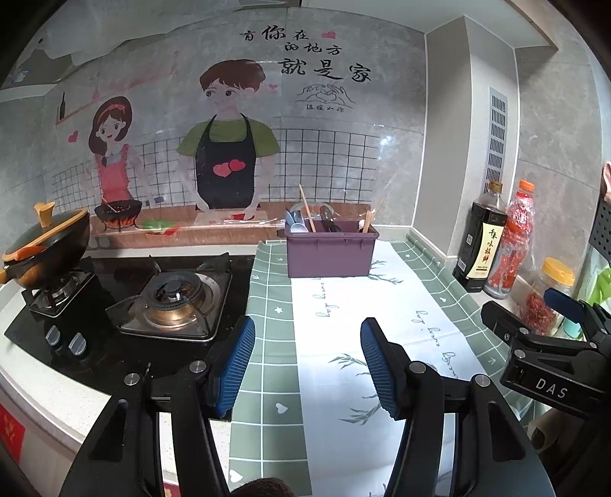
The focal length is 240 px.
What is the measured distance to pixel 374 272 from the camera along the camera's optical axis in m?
0.535

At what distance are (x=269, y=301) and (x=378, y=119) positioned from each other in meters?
0.525

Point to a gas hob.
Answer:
(176, 302)

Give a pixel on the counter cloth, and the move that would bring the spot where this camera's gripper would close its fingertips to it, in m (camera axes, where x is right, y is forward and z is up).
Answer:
(344,325), offset (0.064, 0.254, -0.079)

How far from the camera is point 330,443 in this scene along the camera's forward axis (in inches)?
8.05

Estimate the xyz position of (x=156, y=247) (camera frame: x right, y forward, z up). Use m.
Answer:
(-0.458, 0.614, 0.035)

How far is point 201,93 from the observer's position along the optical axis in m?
0.446

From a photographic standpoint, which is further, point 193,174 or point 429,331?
point 193,174

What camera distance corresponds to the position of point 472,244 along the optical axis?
1.408 ft

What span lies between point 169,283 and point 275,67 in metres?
0.555

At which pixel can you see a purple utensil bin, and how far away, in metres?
[331, 253], 0.483 metres

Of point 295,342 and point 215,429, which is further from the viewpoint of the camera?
point 295,342

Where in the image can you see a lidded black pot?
(46, 249)

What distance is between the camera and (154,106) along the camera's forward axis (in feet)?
1.430

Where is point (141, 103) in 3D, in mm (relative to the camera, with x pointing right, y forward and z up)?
(-458, 422, 431)

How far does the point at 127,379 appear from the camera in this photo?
0.057 metres

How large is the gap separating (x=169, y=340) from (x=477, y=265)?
0.633 m

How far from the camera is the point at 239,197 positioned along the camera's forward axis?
0.595 metres

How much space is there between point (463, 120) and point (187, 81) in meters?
0.683

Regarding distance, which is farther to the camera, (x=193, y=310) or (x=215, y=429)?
(x=193, y=310)

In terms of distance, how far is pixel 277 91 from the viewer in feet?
1.541
